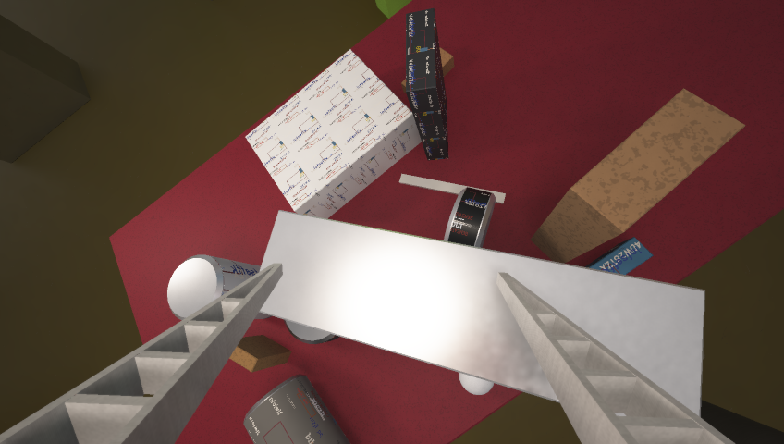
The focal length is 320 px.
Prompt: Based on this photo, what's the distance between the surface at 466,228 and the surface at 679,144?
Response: 16.1 centimeters

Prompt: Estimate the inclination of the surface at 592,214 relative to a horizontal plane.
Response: 90 deg

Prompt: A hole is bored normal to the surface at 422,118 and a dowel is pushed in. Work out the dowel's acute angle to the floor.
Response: 0 deg

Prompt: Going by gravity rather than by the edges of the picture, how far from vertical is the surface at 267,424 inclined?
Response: 86 deg

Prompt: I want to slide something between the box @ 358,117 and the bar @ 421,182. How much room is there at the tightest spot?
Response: 2.0 centimeters

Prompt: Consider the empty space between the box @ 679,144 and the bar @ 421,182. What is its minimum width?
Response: 5.1 centimeters

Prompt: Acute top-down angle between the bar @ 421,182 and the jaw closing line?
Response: 15 deg

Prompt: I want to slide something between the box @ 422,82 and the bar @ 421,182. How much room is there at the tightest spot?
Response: 2.6 centimeters

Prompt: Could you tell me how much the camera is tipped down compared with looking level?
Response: 69 deg

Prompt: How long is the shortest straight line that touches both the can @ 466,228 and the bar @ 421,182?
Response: 1.9 centimeters

